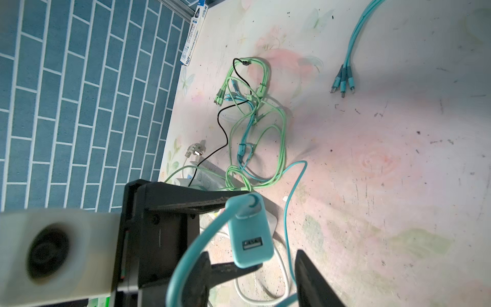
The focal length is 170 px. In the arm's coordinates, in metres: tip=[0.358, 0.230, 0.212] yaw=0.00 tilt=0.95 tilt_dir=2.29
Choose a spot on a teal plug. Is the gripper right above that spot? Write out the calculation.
Teal plug: at (251, 240)
Where the gripper would land: (263, 253)
Offset right in the image ≈ -0.006 m
Offset up in the image ≈ 0.007 m
Image right, in the arm's axes = (cos(yaw), sin(yaw)) = (cos(0.00), sin(0.00)) = (1.000, 0.000)
Image up, in the arm's axes = (-sin(yaw), cos(yaw)) = (0.000, 1.000)
Move = offset right * image right + offset up * image up = -0.006 * (1.000, 0.000) + 0.007 * (0.000, 1.000) = (-0.006, 0.007) m
Goal = tip + move = (0.358, 0.230) + (-0.006, 0.007) = (0.352, 0.237) m
Length of the move = sqrt((-0.006)^2 + 0.007^2) = 0.009 m
Lined up (within 0.02 m)? 0.009 < 0.02, so yes
